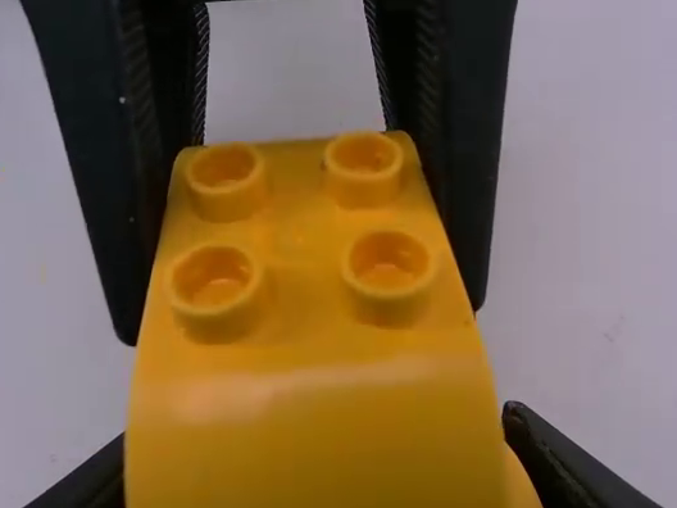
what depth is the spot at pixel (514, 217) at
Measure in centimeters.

~14.3 cm

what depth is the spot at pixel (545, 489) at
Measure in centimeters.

~6.5 cm

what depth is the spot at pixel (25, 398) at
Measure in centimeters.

~11.0 cm

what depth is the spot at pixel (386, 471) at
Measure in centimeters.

~5.0 cm

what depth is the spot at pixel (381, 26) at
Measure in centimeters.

~9.7 cm

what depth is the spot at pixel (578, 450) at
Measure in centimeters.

~6.8 cm

